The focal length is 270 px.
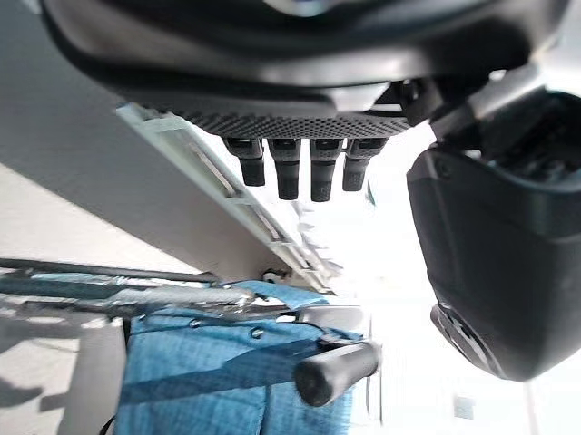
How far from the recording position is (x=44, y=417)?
2.184 ft

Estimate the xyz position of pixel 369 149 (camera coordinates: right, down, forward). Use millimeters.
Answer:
(29, -35, 123)

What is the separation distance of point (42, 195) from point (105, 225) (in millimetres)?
157

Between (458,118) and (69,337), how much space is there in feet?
3.29

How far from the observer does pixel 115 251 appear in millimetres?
820

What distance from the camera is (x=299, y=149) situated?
148mm

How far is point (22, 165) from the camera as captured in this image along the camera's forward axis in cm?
60.7

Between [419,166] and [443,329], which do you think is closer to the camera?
[419,166]

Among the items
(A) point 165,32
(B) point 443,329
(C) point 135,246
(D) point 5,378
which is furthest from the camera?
(C) point 135,246

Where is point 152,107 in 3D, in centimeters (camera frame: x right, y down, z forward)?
(-3.5, -2.7, 6.3)

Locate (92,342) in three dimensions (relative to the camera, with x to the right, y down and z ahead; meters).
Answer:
(-0.606, 0.328, 0.787)

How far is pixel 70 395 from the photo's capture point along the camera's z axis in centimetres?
72.4

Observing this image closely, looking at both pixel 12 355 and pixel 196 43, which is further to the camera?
pixel 12 355

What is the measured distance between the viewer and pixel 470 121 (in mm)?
54

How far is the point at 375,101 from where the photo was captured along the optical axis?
6.3 centimetres

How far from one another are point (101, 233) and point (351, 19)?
0.93 metres

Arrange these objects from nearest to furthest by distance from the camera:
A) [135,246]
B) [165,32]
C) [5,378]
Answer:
[165,32] → [5,378] → [135,246]

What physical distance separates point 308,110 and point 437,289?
0.210 feet

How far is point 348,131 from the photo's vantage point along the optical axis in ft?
0.28

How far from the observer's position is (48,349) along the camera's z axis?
0.69 meters

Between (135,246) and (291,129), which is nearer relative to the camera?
(291,129)

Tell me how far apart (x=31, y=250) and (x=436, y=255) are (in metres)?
0.91

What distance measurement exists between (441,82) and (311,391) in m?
0.22
